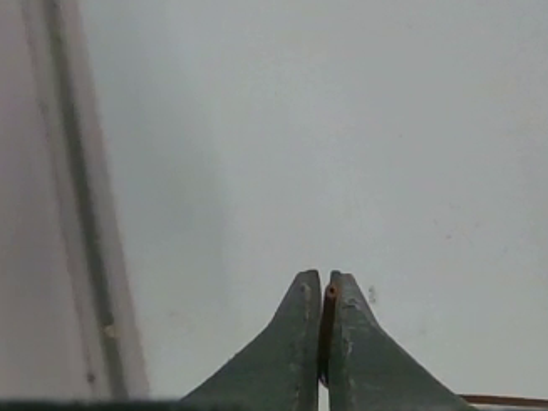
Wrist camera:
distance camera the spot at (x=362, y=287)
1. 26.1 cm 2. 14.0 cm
1. 26.1 cm
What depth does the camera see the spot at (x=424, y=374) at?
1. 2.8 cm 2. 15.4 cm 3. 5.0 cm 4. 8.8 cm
4. 8.8 cm
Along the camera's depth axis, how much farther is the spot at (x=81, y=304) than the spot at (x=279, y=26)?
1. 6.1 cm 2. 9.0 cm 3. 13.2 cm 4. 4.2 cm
1. 6.1 cm
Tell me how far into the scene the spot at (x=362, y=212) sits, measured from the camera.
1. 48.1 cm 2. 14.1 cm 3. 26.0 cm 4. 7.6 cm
3. 26.0 cm
